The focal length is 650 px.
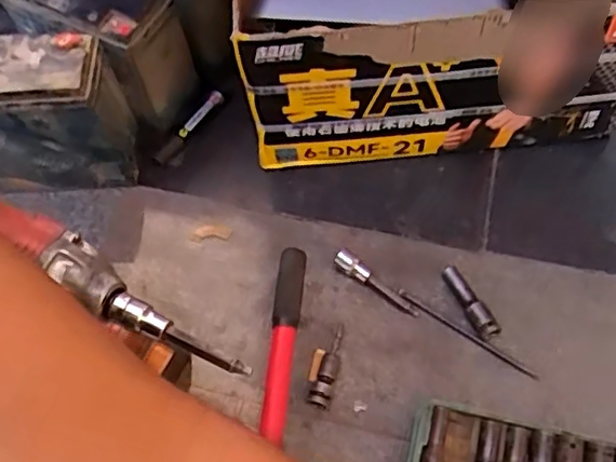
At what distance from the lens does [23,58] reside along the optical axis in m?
0.618

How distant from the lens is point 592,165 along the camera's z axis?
28.40 inches

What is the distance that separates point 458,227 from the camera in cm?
69.2

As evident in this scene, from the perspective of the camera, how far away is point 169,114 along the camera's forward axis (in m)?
0.726

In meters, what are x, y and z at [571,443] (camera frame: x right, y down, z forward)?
(0.228, 0.184, 0.566)

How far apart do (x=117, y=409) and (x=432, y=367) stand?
1.510 ft

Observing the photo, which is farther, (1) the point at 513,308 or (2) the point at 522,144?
(2) the point at 522,144

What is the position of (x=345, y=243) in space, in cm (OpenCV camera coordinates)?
(4.0, 1.3, 69.8)

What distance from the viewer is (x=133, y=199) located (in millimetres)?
738

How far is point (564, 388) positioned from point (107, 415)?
51.0 cm

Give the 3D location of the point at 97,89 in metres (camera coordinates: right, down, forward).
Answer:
(-0.199, -0.135, 0.619)

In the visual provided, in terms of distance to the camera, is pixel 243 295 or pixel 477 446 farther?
pixel 243 295

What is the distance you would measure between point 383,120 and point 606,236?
265 mm

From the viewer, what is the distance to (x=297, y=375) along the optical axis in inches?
25.01

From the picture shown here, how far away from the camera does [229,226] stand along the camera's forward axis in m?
0.702

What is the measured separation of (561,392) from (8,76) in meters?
0.599

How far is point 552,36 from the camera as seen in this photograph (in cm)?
57.3

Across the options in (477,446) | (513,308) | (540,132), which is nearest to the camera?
(477,446)

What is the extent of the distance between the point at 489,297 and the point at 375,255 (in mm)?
122

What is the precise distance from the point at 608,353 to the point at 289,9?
1.485 feet

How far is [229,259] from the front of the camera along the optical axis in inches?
27.42

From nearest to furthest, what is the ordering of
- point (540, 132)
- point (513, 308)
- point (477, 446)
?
point (477, 446) → point (513, 308) → point (540, 132)

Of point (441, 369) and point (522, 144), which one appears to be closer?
point (441, 369)
